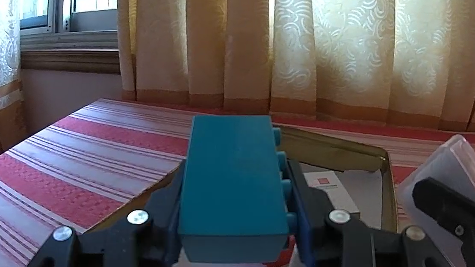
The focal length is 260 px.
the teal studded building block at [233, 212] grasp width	3.7 cm
